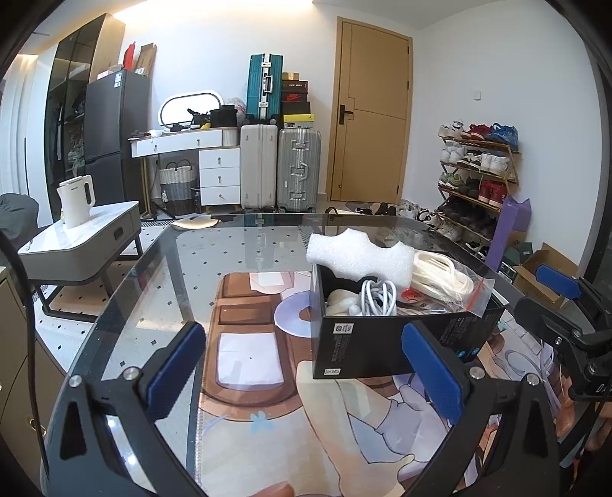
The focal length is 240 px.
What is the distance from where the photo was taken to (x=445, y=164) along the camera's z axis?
1543 mm

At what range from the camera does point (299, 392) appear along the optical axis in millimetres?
168

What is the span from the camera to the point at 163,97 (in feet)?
5.289

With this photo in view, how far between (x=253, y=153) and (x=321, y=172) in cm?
86.2

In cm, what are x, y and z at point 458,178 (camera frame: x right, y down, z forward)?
(120.0, -59.4, 148.5)

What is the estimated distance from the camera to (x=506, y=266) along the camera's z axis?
1022 millimetres

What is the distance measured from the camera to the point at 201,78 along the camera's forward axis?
161.2 centimetres

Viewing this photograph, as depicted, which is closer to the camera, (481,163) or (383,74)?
(481,163)

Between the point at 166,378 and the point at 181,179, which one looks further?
the point at 181,179

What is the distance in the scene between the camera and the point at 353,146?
224.8 centimetres

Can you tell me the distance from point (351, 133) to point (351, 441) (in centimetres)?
251.9

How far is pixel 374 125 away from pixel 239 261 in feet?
7.956

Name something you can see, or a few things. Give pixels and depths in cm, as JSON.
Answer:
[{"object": "printed mat", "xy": [268, 421], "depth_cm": 14.1}, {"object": "black box", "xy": [386, 344], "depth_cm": 16.1}]

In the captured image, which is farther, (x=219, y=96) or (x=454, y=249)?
(x=219, y=96)

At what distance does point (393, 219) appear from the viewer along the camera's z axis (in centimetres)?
64.7

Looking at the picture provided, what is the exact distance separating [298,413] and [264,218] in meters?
0.476

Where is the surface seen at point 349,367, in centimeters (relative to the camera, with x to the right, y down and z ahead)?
(3.6, 9.1, 17.2)

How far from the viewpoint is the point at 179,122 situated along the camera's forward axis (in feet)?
5.527
